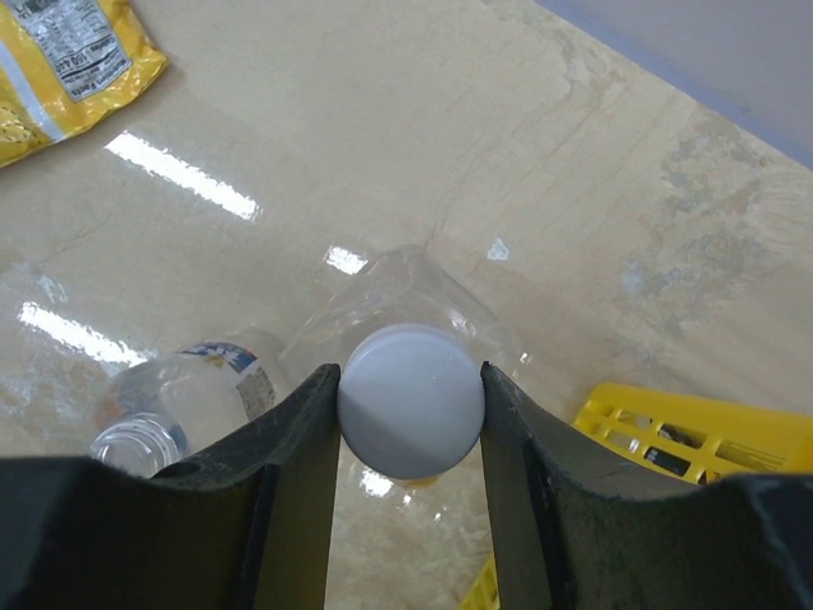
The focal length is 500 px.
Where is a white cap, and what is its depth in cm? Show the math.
Pixel: (410, 386)
Edge pixels: (411, 324), (411, 478)
Size in the image = 478 - 324 = 154 px
Real size ≈ 4.1 cm
Distance = focal length * real size / size in the image = 500 * 4.1 / 154 = 13.3 cm
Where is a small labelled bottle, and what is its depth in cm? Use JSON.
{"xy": [175, 403], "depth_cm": 21.1}
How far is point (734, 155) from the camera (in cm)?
39.7
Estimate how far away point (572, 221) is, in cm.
38.8
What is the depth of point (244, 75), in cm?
35.9
